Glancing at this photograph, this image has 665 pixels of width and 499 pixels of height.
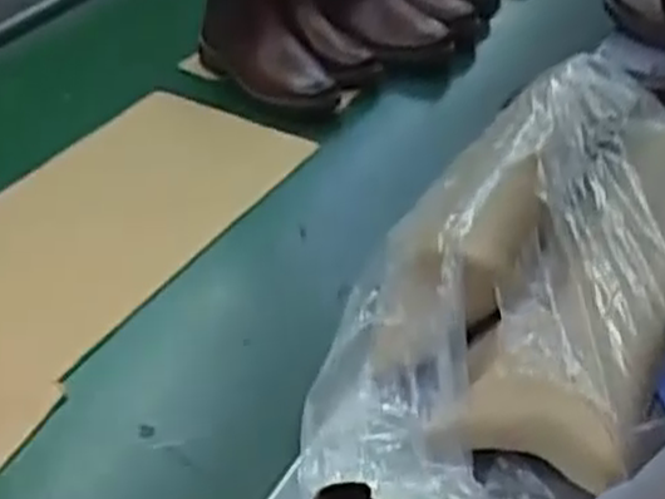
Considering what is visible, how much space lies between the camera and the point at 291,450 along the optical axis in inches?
34.76

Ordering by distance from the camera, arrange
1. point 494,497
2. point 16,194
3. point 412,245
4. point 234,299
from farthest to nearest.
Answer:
1. point 16,194
2. point 234,299
3. point 412,245
4. point 494,497

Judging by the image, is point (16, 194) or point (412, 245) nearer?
point (412, 245)

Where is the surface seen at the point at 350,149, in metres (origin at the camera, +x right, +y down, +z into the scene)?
(0.024, -0.133, 1.280)

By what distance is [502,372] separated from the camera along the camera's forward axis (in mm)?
707

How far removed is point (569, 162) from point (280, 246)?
34.2 centimetres

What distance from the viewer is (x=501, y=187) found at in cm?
79.6

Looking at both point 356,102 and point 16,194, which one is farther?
point 356,102

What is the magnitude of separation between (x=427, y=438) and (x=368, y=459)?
49mm

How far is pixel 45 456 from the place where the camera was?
792 millimetres

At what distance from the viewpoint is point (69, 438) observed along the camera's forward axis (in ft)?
2.668

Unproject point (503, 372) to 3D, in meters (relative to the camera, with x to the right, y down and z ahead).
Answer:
(0.125, 0.091, 0.707)

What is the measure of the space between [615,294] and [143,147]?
70.6cm

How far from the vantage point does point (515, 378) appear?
70.0 cm

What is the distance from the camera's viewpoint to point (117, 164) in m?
1.246

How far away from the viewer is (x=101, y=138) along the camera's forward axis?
119.4 centimetres

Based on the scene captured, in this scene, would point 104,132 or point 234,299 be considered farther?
point 104,132

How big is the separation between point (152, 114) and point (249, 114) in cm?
12.4

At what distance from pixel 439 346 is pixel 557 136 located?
26.0 centimetres

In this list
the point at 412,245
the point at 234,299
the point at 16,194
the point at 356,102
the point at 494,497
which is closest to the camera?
the point at 494,497

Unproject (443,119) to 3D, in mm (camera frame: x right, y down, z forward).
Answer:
(160, -187, 1395)

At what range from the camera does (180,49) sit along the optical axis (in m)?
2.031

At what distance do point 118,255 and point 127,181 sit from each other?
0.126m
